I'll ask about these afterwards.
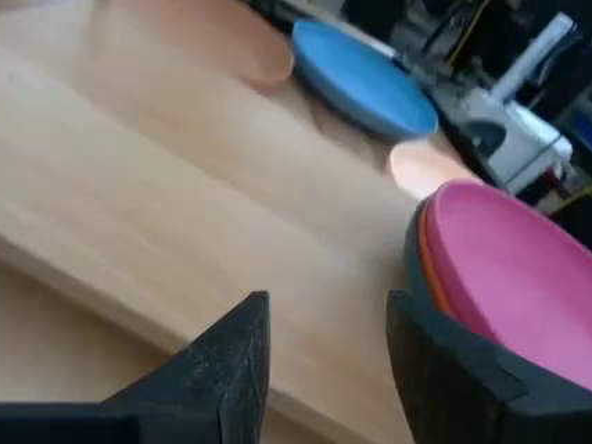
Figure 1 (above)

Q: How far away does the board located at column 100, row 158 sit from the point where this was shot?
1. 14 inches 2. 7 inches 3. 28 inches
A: 2.
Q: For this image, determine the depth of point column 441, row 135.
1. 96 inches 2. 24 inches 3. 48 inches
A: 2.
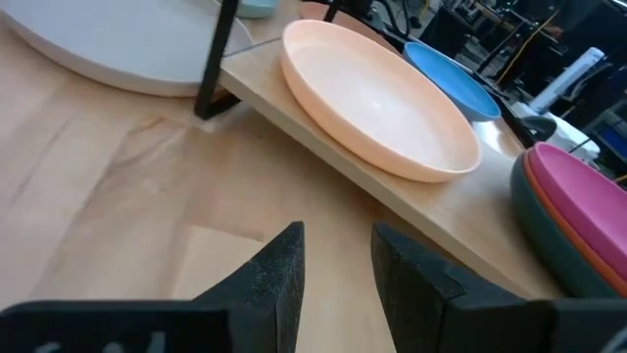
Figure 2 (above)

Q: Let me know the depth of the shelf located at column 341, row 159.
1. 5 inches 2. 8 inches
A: 2.
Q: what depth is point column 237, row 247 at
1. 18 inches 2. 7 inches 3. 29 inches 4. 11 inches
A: 2.
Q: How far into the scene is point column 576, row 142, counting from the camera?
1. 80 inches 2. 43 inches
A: 1.
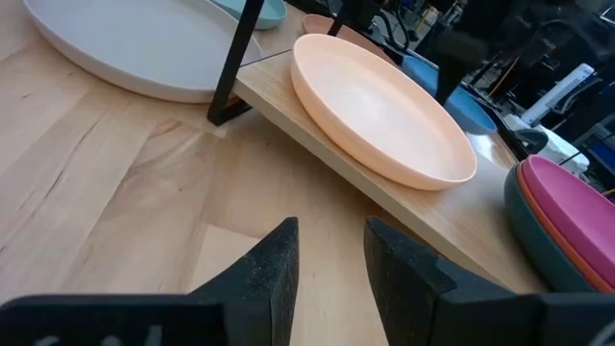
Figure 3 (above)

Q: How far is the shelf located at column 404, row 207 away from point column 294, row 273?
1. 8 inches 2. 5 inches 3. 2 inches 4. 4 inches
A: 2.
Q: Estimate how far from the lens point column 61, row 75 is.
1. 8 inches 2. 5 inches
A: 1.
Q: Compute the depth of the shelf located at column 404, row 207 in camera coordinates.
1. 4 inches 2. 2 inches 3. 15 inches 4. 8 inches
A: 4.
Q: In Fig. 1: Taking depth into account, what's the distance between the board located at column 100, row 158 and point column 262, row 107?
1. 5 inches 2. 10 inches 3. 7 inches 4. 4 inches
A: 1.
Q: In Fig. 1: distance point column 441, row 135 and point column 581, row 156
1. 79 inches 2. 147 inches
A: 2.
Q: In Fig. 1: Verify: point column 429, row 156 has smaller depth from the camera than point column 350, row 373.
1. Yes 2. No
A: 2.
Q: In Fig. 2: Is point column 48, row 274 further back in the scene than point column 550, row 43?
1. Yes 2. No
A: 2.
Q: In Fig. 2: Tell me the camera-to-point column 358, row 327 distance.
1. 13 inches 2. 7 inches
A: 2.
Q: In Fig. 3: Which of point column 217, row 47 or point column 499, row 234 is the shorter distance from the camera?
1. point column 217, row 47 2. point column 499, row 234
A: 2.
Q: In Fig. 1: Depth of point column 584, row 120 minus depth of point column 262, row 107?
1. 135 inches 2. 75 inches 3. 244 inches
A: 1.
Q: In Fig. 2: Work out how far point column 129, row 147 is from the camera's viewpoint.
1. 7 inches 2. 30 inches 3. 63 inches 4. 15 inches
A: 1.
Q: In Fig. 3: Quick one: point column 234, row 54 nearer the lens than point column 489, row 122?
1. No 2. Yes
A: 2.
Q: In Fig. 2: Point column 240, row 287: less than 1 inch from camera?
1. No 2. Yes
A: 1.
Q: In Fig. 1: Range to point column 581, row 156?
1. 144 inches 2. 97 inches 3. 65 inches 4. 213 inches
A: 1.
